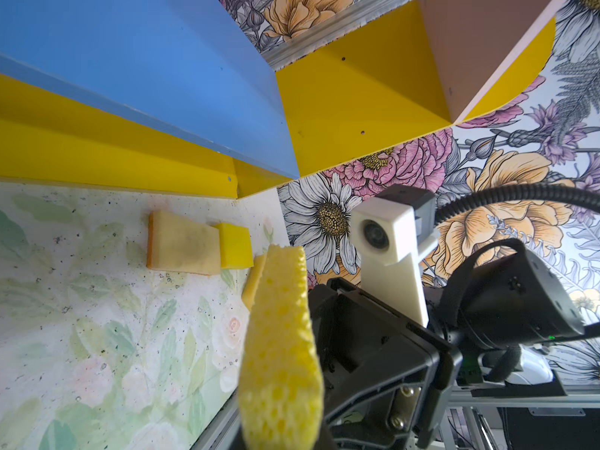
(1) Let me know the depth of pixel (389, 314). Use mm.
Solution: approximately 179 millimeters
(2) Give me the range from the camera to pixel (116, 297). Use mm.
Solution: approximately 252 millimeters
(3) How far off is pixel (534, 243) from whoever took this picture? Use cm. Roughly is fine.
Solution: approximately 67 centimeters
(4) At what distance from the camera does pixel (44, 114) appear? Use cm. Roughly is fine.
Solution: approximately 21 centimeters
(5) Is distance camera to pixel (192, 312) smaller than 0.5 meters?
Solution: yes
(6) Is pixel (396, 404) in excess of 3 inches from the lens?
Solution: yes
